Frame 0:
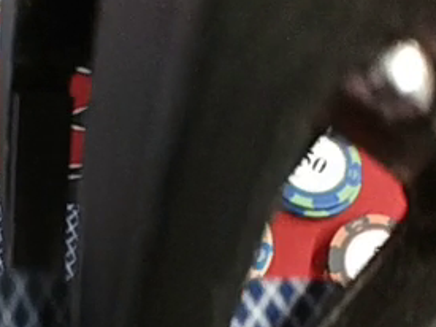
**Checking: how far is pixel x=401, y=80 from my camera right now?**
Depth: 34 millimeters.

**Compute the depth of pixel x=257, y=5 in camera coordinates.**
It's roughly 28 millimeters from the lens.

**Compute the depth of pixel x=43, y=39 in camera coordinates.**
78 millimeters from the camera.

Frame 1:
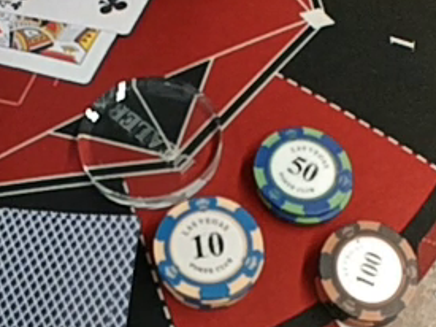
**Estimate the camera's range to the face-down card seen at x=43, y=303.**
192 millimeters, roughly.

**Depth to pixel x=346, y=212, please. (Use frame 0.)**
It's 210 millimeters away.

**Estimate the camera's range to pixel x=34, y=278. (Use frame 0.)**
Approximately 57 millimeters.

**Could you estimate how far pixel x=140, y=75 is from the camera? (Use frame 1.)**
I'd estimate 246 millimeters.

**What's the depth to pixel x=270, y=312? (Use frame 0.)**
Maybe 64 millimeters.

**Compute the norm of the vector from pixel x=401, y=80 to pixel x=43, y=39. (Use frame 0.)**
My estimate is 60 millimeters.

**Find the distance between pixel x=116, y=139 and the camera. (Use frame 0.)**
Pixel x=116, y=139 sits about 37 millimeters away.

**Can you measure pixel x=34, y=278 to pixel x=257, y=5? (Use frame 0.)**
Looks like 43 millimeters.

